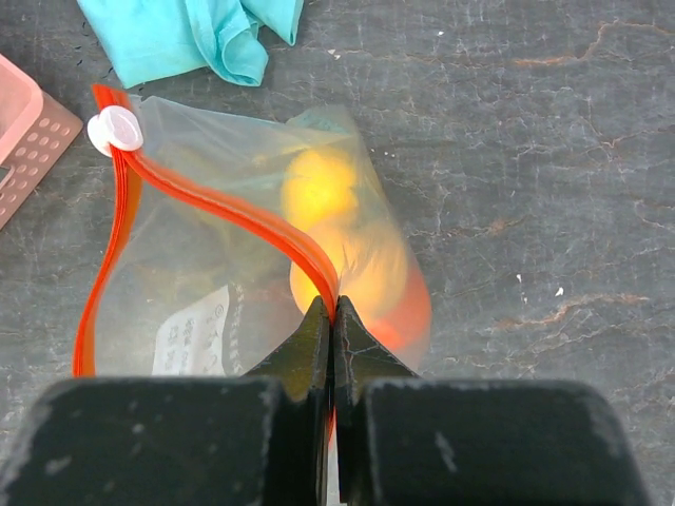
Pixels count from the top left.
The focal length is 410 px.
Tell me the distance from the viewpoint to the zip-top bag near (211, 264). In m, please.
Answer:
About 0.392 m from the camera.
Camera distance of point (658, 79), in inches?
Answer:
Looks like 16.9 in.
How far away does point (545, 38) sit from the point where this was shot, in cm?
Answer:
Approximately 41.6 cm.
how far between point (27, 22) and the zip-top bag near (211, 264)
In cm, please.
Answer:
The distance is about 27.1 cm.
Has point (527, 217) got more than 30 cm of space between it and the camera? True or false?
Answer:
True
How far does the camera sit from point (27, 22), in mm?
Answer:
368 mm.
